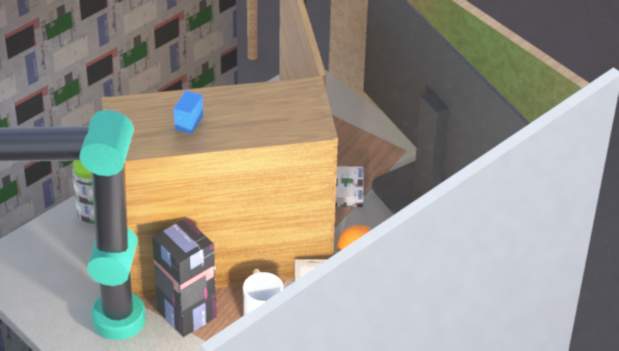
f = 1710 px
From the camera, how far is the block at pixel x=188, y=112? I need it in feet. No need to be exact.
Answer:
~10 ft
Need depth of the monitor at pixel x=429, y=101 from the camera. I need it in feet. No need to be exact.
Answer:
~10 ft
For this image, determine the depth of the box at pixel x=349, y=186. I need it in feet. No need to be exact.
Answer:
~11 ft
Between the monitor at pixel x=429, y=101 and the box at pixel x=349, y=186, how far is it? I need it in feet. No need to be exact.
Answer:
~1 ft
